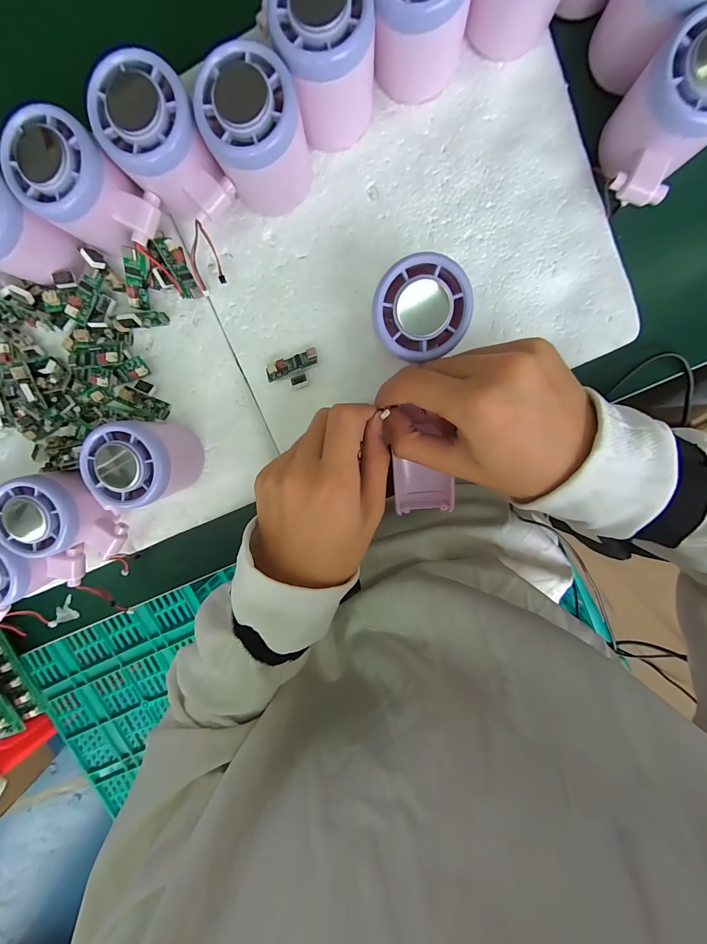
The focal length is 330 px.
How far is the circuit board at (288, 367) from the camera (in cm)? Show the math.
Edge pixels: (267, 378), (318, 360)
Physical span ≈ 3.9 cm
Apparent span = √((318 - 267)² + (378 - 360)²) = 54 px
Distance from the camera = focal length × physical span / apparent span = 330 × 3.9 / 54 = 23.8 cm
